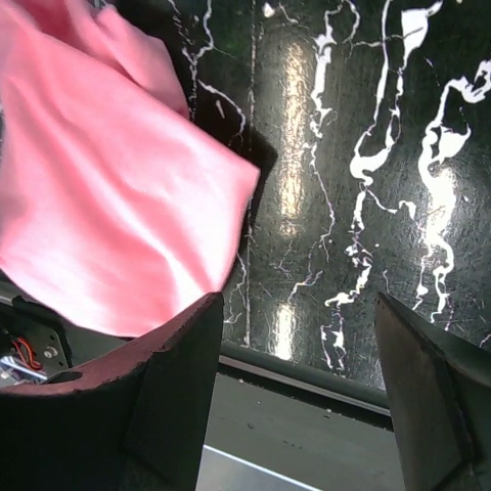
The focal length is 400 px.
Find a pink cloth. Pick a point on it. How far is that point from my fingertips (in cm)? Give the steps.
Where the fingertips would meet: pixel (295, 302), depth ≈ 14.9 cm
Pink cloth: pixel (114, 217), depth ≈ 26.0 cm
Forward = object depth - fingertip depth = 26.0 - 14.9 = 11.1 cm
Right of the fingertips ≈ -12.0 cm
Down from the fingertips ≈ -4.1 cm
Total distance = √(forward² + right² + down²) = √(11.1² + (-12.0)² + (-4.1)²) = 16.9 cm
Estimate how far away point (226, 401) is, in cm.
39.4
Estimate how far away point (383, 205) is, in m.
0.25
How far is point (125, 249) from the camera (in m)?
0.27
